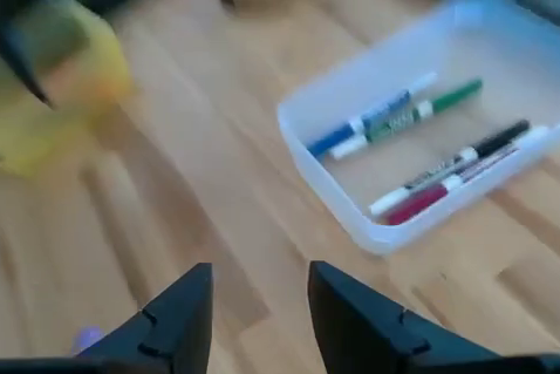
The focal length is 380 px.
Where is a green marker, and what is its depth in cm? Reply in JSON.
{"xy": [430, 107], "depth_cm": 30.7}
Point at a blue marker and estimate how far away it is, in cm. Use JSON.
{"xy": [376, 116], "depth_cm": 31.8}
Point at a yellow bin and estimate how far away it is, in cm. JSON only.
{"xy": [69, 40], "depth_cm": 46.1}
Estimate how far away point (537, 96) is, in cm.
28.0
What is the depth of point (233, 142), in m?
0.357
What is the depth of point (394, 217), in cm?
28.1
